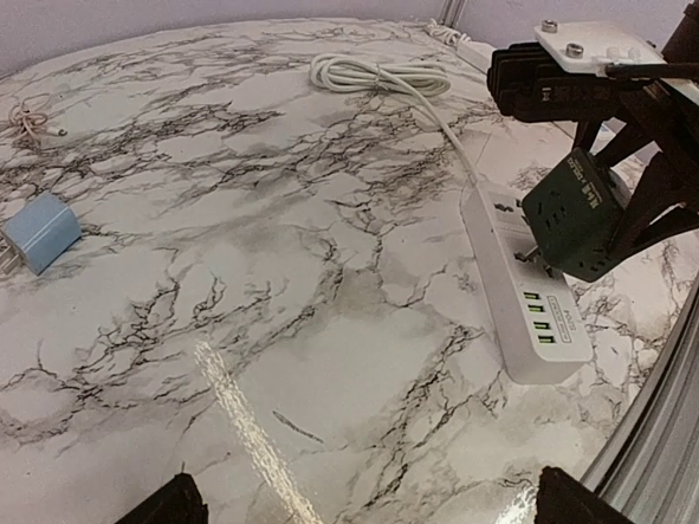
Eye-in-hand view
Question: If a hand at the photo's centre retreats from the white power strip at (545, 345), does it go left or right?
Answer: left

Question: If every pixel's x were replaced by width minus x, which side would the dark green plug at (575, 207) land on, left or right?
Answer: left

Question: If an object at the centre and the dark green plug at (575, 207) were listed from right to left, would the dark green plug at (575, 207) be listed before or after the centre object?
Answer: before

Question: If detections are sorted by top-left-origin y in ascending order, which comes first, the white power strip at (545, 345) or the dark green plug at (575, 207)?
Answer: the dark green plug

